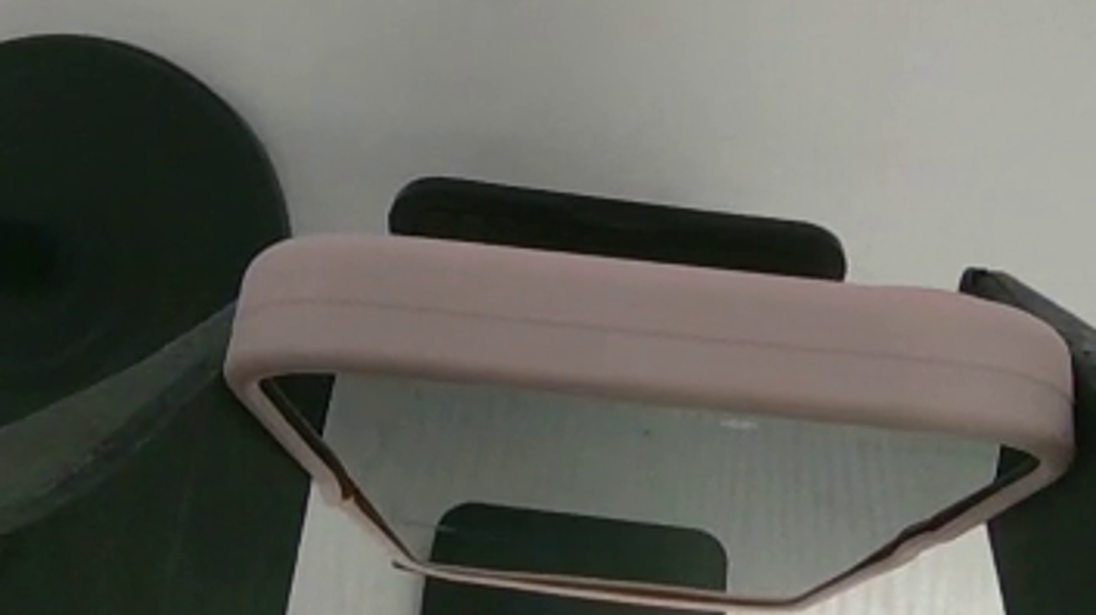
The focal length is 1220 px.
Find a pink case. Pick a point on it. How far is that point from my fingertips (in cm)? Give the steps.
Where the fingertips would meet: at (651, 299), depth ~ 14.9 cm
Pink case: at (398, 309), depth ~ 9.9 cm
Forward = object depth - fingertip depth = 9.9 - 14.9 = -5.0 cm
Right of the fingertips ~ -2.0 cm
Down from the fingertips ~ -0.5 cm
Straight-line distance = sqrt(forward**2 + right**2 + down**2) = sqrt((-5.0)**2 + (-2.0)**2 + (-0.5)**2) = 5.4 cm
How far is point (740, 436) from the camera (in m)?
0.11
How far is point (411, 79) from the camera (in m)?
0.31
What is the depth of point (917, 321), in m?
0.10
